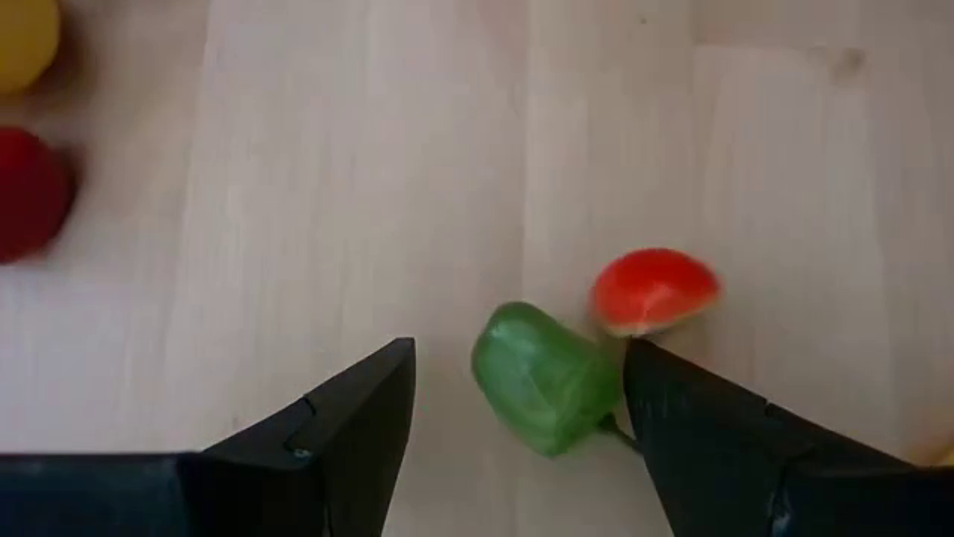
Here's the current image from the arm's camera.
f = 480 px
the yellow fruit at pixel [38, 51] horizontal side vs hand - Left
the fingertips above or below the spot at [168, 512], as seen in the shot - Above
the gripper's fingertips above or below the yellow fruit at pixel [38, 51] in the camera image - Below
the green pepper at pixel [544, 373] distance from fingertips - 0.9 centimetres
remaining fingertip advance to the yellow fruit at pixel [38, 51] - 3.5 centimetres
